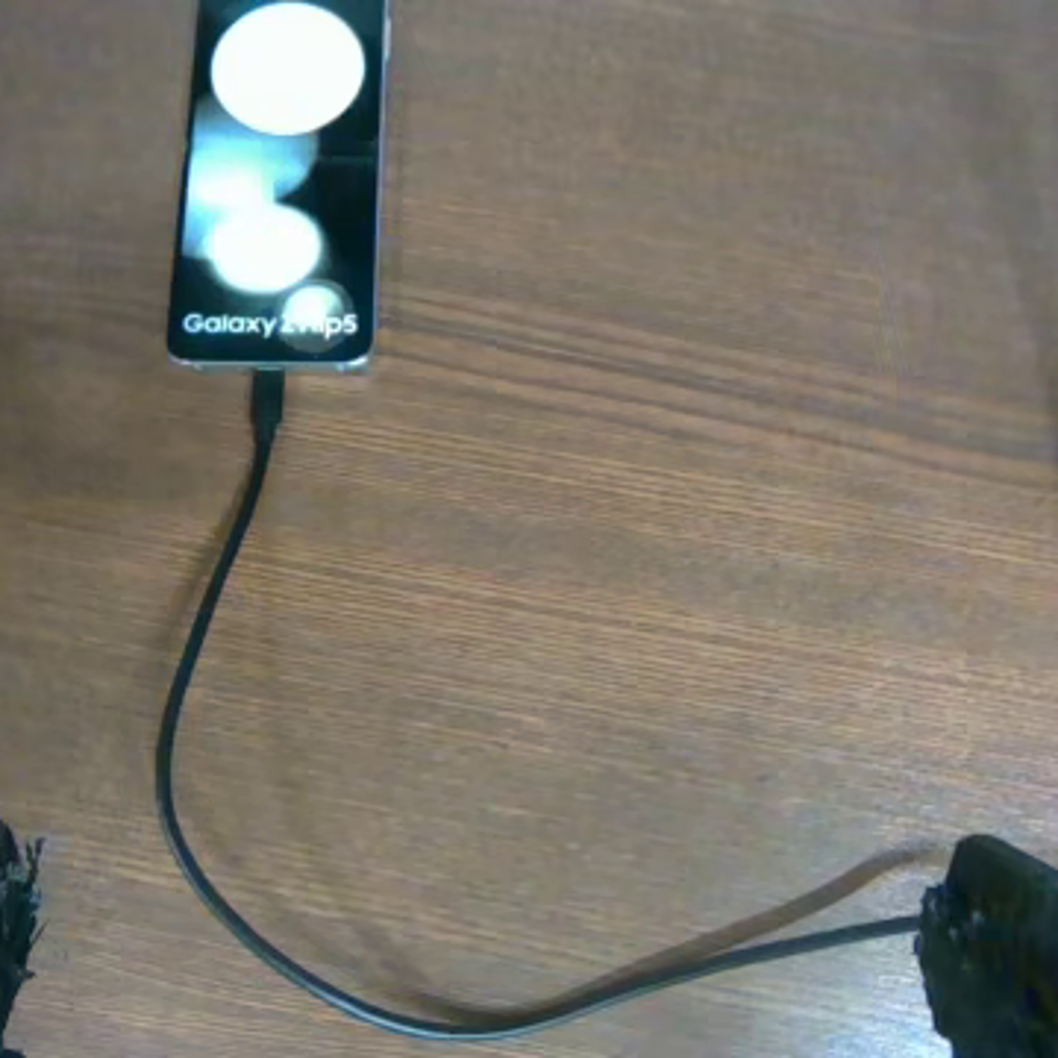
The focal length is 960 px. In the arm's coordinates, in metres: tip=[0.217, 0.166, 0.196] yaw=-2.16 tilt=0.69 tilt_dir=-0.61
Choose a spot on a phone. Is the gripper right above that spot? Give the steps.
Phone: pixel (277, 216)
Where the gripper would land: (481, 814)
Offset right in the image ≈ -0.075 m
Offset up in the image ≈ 0.204 m
Image right, in the arm's axes = (cos(yaw), sin(yaw)) = (cos(-2.16), sin(-2.16)) = (-0.556, -0.831)
Image up, in the arm's axes = (-sin(yaw), cos(yaw)) = (0.831, -0.556)
Move = offset right * image right + offset up * image up = -0.075 * (-0.556, -0.831) + 0.204 * (0.831, -0.556) = (0.211, -0.051) m
Goal = tip + move = (0.217, 0.166) + (0.211, -0.051) = (0.428, 0.115) m
Length of the move = sqrt(0.211^2 + (-0.051)^2) = 0.217 m
Lined up (within 0.02 m)? 0.217 >= 0.02, so no
